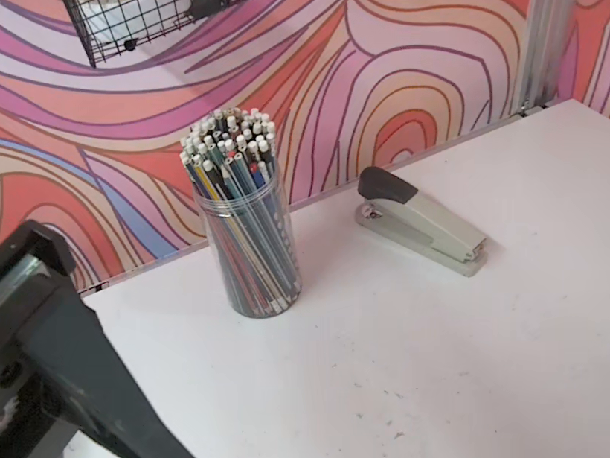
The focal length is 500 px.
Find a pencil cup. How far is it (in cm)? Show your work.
Location: (247, 223)
Edge pixels: (218, 260), (292, 241)
Apparent size = sqrt((292 - 218)**2 + (260 - 241)**2) = 76 px
True size ~ 7.5 cm
Depth = focal length * true size / apparent size = 500 * 7.5 / 76 = 49.3 cm
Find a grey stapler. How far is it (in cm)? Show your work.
Location: (400, 211)
Edge pixels: (358, 189), (484, 256)
Apparent size = sqrt((484 - 358)**2 + (256 - 189)**2) = 143 px
True size ~ 14.6 cm
Depth = focal length * true size / apparent size = 500 * 14.6 / 143 = 51.0 cm
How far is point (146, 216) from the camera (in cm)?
66.3
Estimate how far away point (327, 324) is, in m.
0.509
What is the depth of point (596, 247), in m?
0.492
